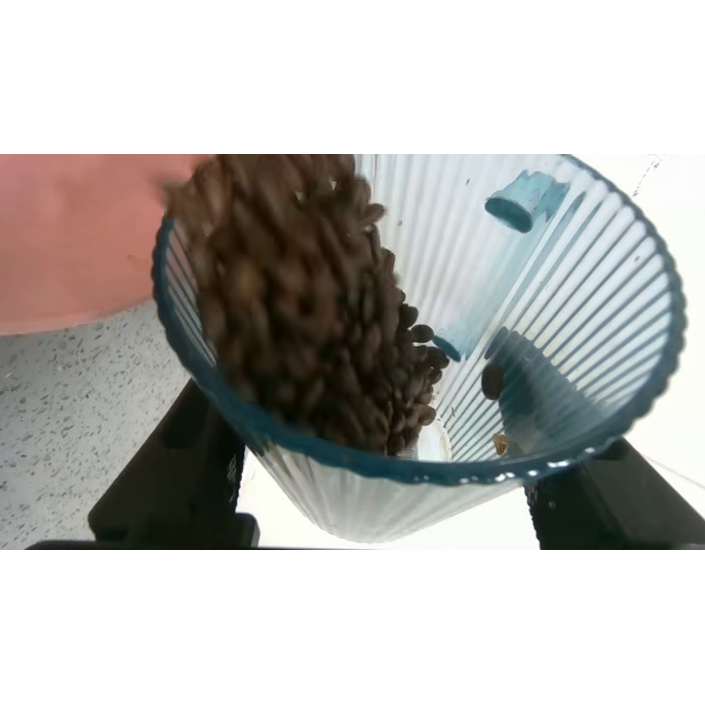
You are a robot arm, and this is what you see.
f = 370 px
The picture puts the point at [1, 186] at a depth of 3.5 inches.
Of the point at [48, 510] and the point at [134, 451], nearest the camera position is the point at [48, 510].
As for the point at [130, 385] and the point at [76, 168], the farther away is the point at [130, 385].
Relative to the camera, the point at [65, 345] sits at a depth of 6.6 inches.
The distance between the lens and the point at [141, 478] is 2.7 inches.
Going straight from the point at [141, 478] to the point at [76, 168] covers 3.6 inches.
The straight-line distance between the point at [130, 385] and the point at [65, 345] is 2.5 inches.
